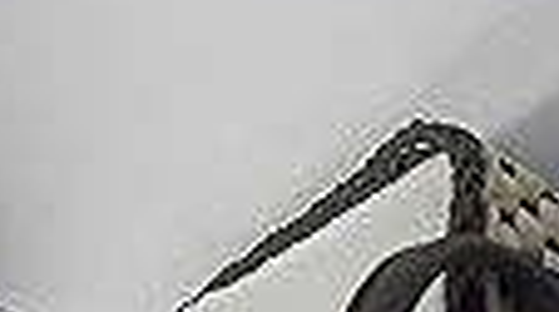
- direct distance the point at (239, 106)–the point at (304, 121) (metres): 0.057
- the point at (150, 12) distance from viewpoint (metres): 0.333
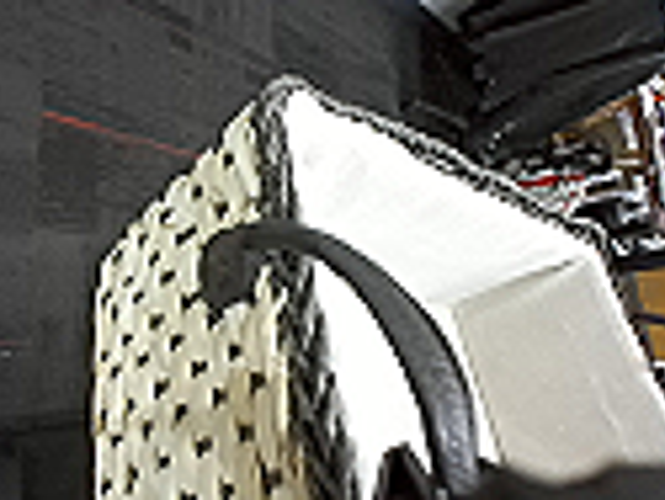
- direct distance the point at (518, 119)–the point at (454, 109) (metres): 0.693
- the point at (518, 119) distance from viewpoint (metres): 1.624
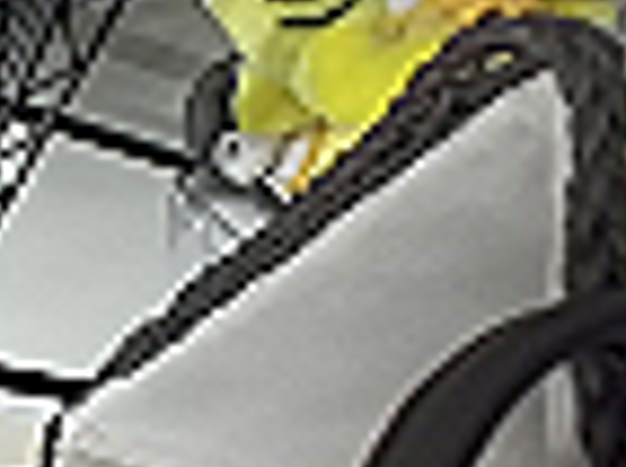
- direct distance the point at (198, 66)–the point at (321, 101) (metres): 0.479
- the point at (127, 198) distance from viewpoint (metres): 1.174
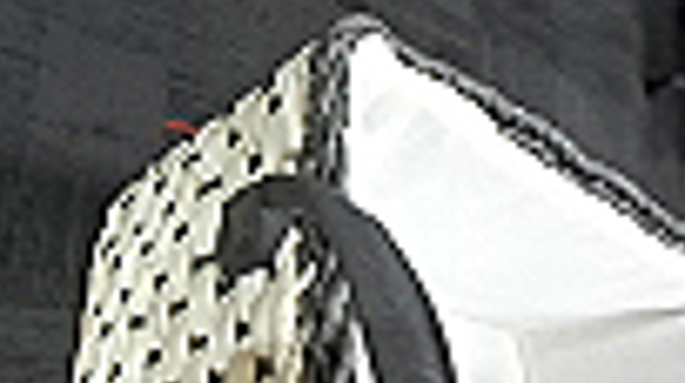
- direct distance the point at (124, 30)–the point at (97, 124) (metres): 0.134
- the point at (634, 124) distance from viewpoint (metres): 1.657
